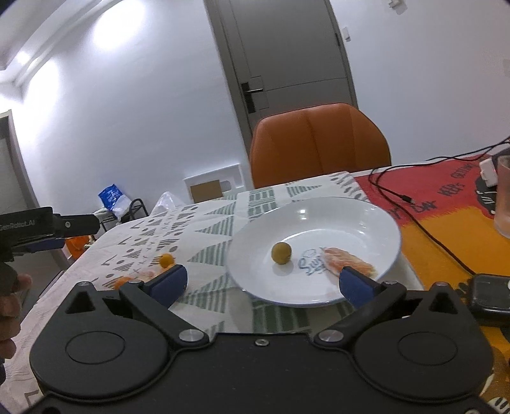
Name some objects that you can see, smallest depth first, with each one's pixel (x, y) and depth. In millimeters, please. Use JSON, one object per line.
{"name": "black electronic device", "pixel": [402, 351], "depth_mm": 44}
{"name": "green round fruit", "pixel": [281, 252], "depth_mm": 287}
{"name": "white plate", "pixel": [362, 229], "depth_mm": 290}
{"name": "small orange fruit", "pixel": [166, 260], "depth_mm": 348}
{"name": "brown leather chair", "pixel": [300, 144], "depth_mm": 775}
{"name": "gray door", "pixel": [284, 55], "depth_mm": 1425}
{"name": "blue plastic bag", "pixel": [112, 198], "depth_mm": 1746}

